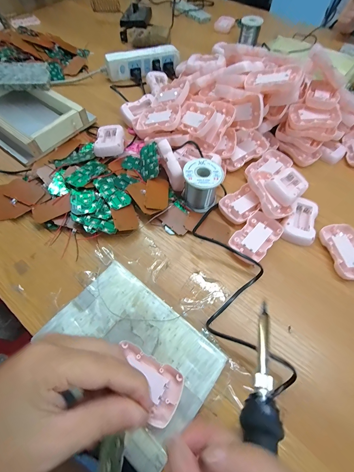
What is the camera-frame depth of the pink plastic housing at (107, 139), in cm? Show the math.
Edge pixels: (108, 125), (108, 157)
True span across the line of sight ~ 6.1 cm
Span in the image = 157 - 125 = 32 px
Focal length ~ 230 px
Distance = focal length * true span / span in the image = 230 * 6.1 / 32 = 43.8 cm
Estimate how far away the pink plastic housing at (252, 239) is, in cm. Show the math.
Edge pixels: (270, 218), (241, 253)
True span across the line of sight ~ 7.1 cm
Span in the image = sqrt((270 - 241)**2 + (253 - 218)**2) = 45 px
Distance = focal length * true span / span in the image = 230 * 7.1 / 45 = 36.3 cm
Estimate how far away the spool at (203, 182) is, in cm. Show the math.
Edge pixels: (203, 158), (203, 212)
True span across the line of sight ~ 8.9 cm
Span in the image = 212 - 158 = 54 px
Distance = focal length * true span / span in the image = 230 * 8.9 / 54 = 37.9 cm
